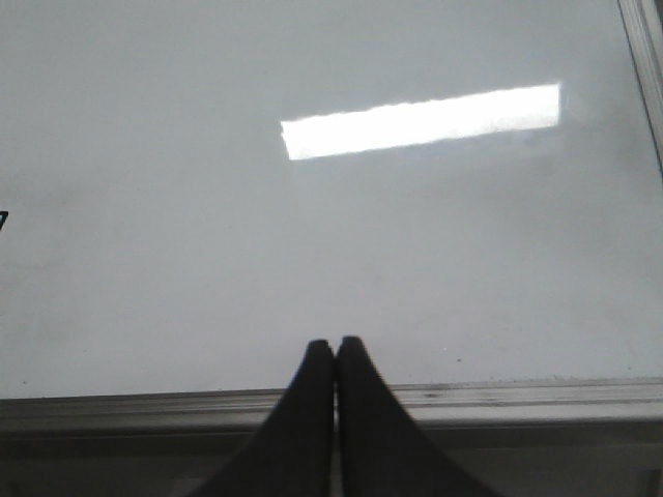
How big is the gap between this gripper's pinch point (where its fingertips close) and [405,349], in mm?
151

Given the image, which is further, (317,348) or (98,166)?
(98,166)

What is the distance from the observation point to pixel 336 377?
0.093m

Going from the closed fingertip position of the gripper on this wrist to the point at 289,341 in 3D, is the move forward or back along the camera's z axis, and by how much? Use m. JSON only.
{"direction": "forward", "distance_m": 0.154}

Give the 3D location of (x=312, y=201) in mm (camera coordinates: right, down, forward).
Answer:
(-13, -21, 292)

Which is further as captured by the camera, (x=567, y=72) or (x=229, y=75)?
(x=229, y=75)

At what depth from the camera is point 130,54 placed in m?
0.336

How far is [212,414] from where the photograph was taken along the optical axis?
0.263 meters

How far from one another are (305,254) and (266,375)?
0.068 m

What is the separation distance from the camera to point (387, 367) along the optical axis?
0.261 metres

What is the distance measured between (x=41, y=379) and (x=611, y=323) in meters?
0.303

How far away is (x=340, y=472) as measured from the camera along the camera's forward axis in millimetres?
91

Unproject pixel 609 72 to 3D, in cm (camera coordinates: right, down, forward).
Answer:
(15.3, -9.2, 28.6)

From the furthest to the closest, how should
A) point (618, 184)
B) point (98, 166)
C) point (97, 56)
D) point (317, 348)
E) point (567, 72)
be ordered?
point (97, 56) > point (98, 166) > point (567, 72) > point (618, 184) > point (317, 348)

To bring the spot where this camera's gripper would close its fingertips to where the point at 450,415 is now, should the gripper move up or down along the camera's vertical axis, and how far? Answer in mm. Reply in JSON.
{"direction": "down", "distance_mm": 54}

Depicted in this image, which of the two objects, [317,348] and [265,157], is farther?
[265,157]

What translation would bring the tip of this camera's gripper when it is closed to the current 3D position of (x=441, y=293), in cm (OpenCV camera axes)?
(5.5, -0.2, 15.0)

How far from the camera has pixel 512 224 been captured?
272mm

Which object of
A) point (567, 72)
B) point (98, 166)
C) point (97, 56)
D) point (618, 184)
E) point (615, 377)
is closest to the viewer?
point (615, 377)

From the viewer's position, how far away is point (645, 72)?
0.927ft

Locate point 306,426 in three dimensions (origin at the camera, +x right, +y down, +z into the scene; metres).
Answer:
(-0.005, 0.029, 0.078)

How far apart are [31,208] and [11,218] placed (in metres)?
0.014

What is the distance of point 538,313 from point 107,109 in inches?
11.22

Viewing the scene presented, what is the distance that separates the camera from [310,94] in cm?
31.0

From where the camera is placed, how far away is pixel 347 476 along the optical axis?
2.68 inches

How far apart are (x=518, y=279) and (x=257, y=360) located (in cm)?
14.3

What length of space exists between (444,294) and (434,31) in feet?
0.524
